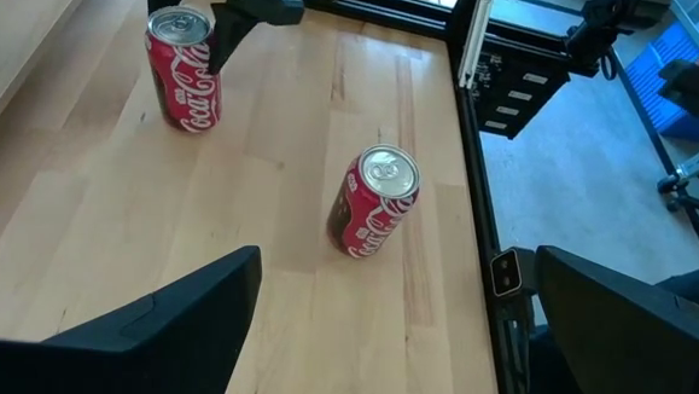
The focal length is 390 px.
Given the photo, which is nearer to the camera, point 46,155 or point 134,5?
point 46,155

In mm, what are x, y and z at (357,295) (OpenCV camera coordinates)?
(9, 100, 399)

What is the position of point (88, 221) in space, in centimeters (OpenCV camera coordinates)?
(-24.8, 2.4, 37.3)

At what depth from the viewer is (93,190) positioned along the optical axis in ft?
1.279

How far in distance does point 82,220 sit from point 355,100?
34.6cm

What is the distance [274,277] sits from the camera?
38.9 centimetres

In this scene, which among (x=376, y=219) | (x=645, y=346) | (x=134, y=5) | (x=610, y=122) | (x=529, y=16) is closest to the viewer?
(x=645, y=346)

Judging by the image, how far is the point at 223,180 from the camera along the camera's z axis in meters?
0.429

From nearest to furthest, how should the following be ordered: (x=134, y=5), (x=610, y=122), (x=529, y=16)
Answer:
(x=134, y=5)
(x=610, y=122)
(x=529, y=16)

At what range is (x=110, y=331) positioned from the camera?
2.41 inches

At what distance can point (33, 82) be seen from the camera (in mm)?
435

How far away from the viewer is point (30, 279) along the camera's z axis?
33.8cm

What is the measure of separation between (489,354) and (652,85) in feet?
8.557

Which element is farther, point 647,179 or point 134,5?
point 647,179

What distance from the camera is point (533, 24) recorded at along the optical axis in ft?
8.084

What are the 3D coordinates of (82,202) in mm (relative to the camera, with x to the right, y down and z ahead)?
(-259, 5, 381)

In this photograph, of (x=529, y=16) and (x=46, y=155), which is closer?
(x=46, y=155)

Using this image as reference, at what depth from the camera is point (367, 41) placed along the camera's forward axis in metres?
0.610

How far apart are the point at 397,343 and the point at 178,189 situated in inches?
10.83

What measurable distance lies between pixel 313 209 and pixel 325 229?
0.026m

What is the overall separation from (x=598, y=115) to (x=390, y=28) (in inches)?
76.76

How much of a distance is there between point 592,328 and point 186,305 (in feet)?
0.268

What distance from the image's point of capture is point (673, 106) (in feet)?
6.841
